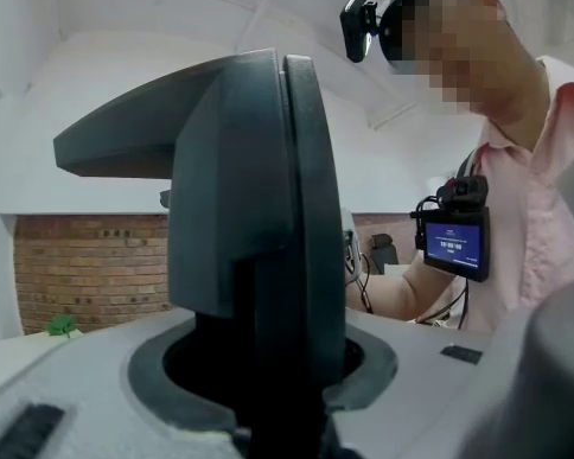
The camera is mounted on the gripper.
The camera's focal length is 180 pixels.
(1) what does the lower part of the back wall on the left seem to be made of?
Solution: reddish-brown bricks
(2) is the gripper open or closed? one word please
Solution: closed
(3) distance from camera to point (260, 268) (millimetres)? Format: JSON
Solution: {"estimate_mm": 67}
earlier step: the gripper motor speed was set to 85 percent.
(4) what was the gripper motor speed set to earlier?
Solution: it was set to 85 percent.
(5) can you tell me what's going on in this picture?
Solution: a dark gripper fills the middle of the view over a pale surface, with a person in a pink shirt wearing a small screen on the right and a white and brick wall behind.
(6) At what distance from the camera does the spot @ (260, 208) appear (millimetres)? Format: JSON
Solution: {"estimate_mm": 65}
